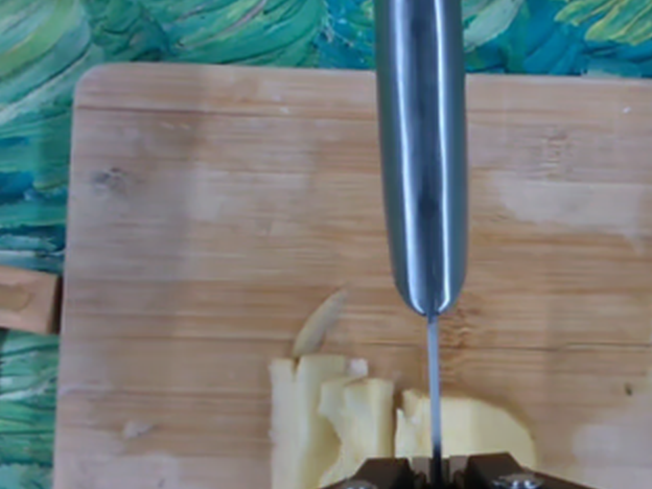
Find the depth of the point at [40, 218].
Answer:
369 mm
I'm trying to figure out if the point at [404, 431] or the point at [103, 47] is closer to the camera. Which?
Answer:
the point at [404, 431]
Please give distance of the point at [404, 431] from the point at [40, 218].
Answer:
133 mm
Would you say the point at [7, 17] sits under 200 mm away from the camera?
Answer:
no
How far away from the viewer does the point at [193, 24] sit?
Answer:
367 mm
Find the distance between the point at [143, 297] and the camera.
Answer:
348 mm
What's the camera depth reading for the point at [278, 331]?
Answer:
342 mm
